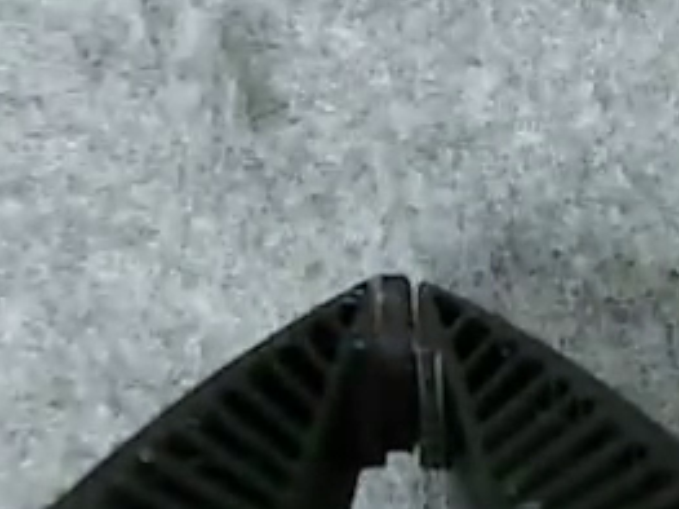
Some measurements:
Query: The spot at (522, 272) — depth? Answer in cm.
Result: Roughly 14.7 centimetres.
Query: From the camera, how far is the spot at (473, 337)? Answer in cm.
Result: Roughly 12.1 centimetres from the viewpoint.
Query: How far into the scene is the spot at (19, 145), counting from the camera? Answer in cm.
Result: I'd say 15.7 centimetres.
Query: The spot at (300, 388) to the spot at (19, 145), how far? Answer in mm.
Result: They're about 63 millimetres apart.
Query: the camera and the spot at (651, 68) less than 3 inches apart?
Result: no
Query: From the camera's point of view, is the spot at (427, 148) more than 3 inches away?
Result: yes
